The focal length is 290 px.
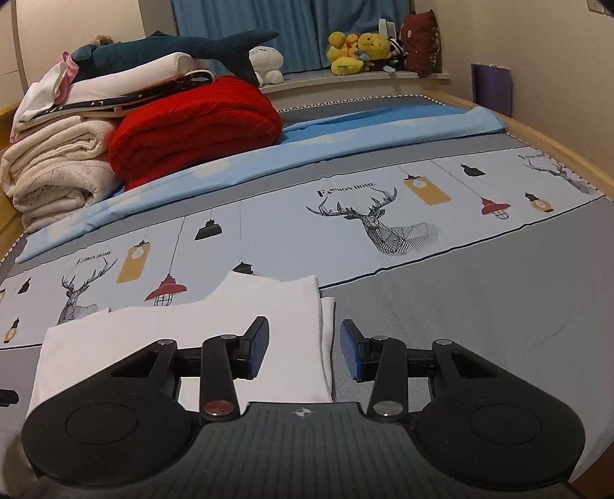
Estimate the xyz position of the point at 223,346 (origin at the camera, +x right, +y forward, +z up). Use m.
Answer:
(-0.027, 0.090, -0.030)

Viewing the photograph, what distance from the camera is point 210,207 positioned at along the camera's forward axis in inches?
24.83

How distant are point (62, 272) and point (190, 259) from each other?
40.9cm

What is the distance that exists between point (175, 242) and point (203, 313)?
9.03 inches

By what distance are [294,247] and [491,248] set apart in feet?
1.058

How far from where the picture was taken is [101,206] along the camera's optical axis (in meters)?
0.733

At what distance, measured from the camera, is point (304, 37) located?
1.537m

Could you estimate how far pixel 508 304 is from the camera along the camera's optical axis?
303 millimetres

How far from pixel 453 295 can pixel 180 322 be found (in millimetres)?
367

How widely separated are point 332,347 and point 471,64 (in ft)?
4.869

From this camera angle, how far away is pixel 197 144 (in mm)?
800

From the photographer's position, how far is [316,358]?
0.991 ft

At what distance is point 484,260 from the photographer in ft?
1.215

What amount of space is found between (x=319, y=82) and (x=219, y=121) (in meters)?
0.696

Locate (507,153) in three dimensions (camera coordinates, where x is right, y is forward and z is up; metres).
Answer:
(0.595, 0.650, 0.301)

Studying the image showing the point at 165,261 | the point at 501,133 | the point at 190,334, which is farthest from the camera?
the point at 501,133

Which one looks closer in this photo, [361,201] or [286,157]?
[361,201]

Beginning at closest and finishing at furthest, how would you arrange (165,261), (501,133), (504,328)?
(504,328) → (165,261) → (501,133)

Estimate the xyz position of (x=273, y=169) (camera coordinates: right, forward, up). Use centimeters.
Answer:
(-8.0, 71.0, 22.0)

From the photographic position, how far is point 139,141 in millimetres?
728

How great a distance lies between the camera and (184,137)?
764 mm

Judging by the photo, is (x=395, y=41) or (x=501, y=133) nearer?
(x=501, y=133)
